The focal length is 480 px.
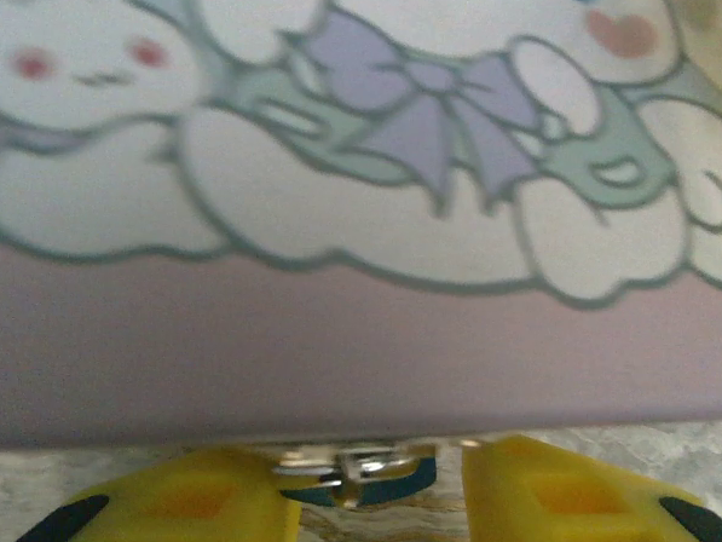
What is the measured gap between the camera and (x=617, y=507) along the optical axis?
2.43 inches

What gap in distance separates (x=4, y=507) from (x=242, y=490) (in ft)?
0.158

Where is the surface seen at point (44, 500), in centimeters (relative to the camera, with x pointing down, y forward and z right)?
(4.0, 8.4, -5.5)

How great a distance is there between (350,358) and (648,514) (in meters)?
0.046

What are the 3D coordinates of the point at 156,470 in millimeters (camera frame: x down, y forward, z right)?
(30, 72, -31)

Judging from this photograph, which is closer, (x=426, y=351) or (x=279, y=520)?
(x=426, y=351)

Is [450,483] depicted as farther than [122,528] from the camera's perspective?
Yes

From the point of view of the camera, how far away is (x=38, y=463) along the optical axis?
3.34 inches

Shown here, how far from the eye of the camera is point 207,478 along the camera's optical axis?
2.80 inches

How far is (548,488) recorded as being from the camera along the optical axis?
0.069m

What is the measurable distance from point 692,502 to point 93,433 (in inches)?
2.81

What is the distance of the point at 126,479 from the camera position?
0.227 ft

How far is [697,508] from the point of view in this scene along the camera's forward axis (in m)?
0.059

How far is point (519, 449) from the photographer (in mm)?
77

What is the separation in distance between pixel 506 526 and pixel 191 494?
46 mm

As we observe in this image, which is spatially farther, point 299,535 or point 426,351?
point 299,535

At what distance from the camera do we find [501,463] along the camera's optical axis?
7.2 centimetres
